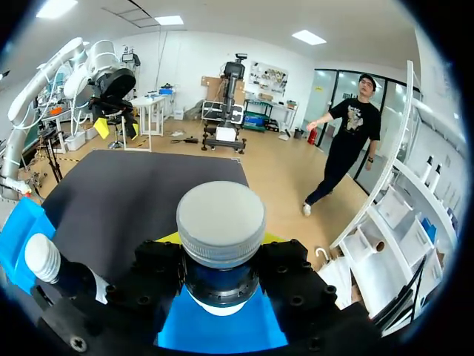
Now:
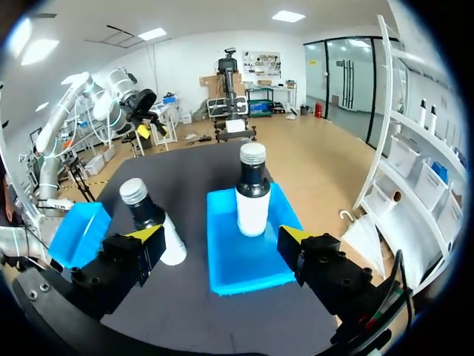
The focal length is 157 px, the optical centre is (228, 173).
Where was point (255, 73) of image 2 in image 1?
[259, 85]
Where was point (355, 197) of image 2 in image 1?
[335, 237]
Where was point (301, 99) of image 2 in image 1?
[298, 122]
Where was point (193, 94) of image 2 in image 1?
[192, 91]
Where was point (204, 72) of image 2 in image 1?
[209, 72]
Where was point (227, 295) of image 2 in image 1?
out of view
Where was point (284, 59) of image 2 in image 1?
[291, 79]
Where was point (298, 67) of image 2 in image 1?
[303, 90]
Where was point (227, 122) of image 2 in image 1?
[218, 128]
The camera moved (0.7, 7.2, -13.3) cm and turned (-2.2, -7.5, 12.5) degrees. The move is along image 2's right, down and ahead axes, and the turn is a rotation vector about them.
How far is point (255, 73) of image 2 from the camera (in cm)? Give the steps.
In image 1: (259, 85)
Lens distortion: too large to triangulate
Estimated depth ≈ 363.8 cm
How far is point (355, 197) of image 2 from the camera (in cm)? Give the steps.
In image 1: (335, 237)
Lens distortion: too large to triangulate
Estimated depth ≈ 127.6 cm
